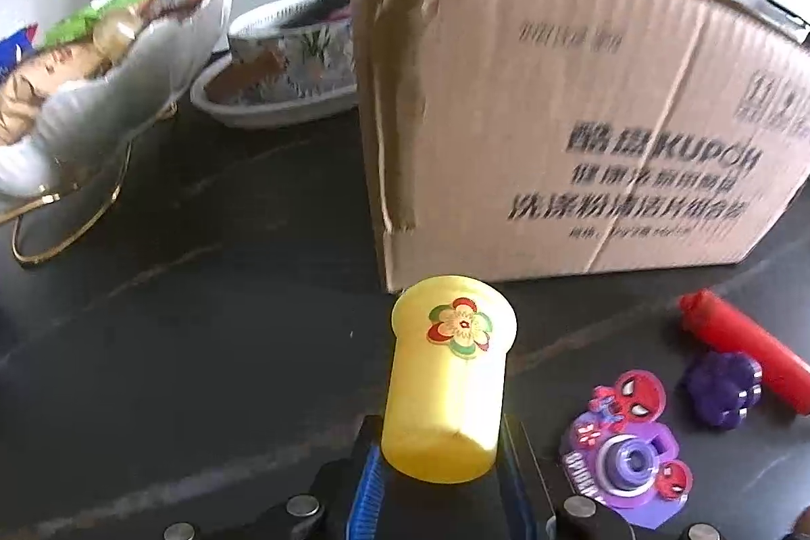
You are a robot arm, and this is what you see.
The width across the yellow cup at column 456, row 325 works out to 3.2 cm.
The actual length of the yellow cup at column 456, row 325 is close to 6.3 cm.
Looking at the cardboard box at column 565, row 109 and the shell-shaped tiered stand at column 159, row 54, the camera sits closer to the cardboard box.
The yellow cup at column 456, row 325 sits 12.0 cm from the camera.
